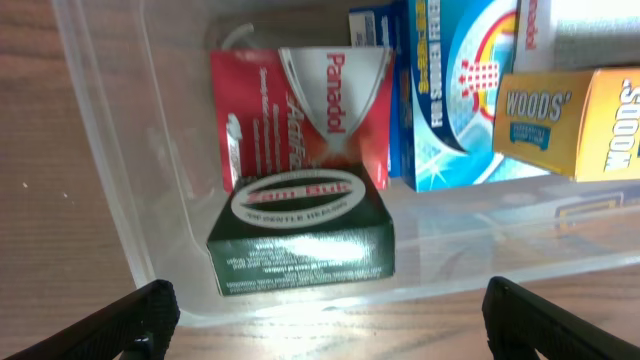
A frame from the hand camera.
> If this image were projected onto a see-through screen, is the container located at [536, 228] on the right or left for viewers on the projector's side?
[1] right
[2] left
[1]
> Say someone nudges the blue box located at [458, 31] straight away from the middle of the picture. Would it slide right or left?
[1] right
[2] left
[1]
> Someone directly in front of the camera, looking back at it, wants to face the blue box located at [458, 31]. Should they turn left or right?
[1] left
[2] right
[1]
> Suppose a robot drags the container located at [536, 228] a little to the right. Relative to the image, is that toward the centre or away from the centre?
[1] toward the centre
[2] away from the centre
[2]
